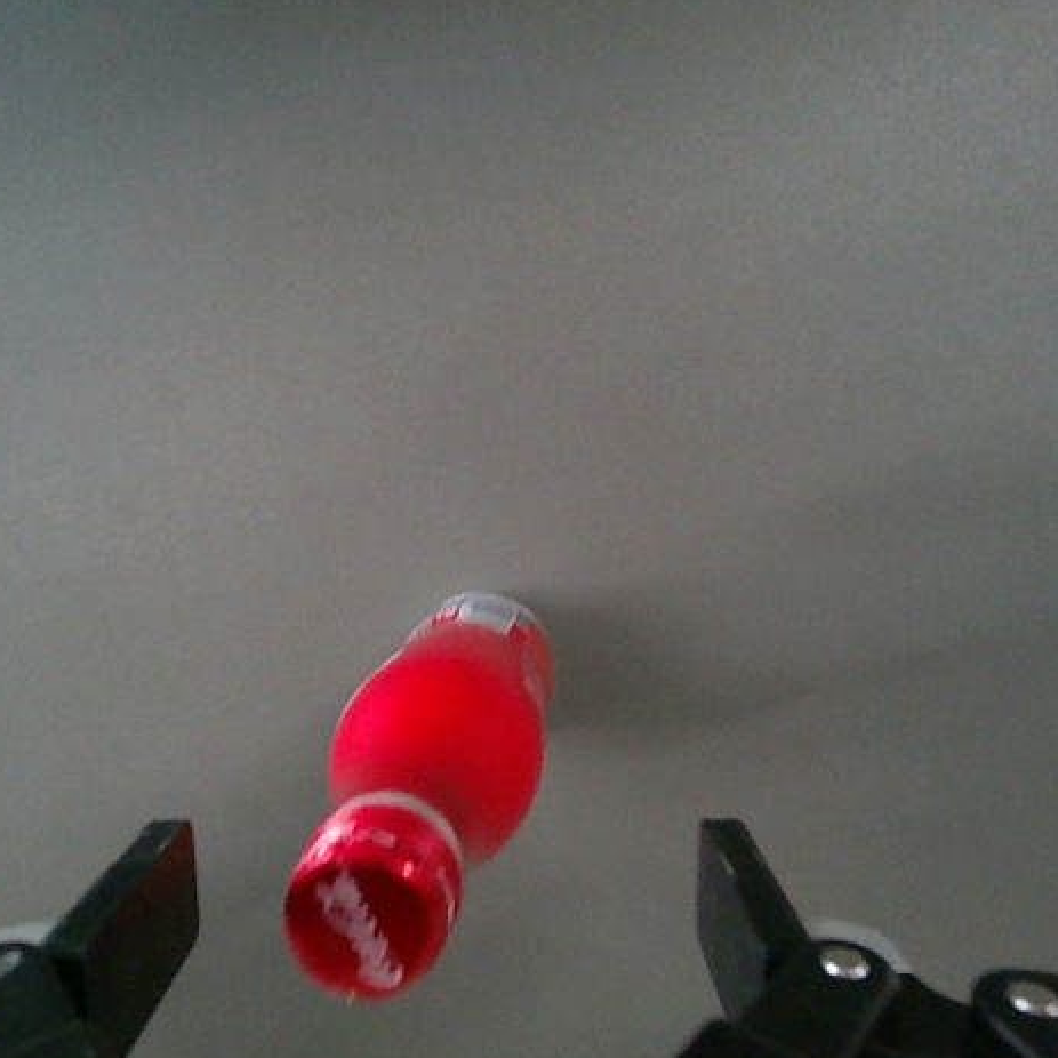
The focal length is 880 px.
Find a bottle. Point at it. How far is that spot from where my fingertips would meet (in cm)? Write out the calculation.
Where the fingertips would meet: at (437, 838), depth: about 15.5 cm
Bottle: at (439, 734), depth: about 17.3 cm
Ahead = object depth - fingertip depth = 17.3 - 15.5 = 1.8 cm
Right of the fingertips: about -0.1 cm
Down from the fingertips: about -1.4 cm
Straight-line distance = sqrt(ahead^2 + right^2 + down^2) = sqrt(1.8^2 + (-0.1)^2 + (-1.4)^2) = 2.3 cm
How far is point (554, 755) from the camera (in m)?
0.319
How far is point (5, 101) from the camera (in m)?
0.311
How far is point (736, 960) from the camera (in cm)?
10.9
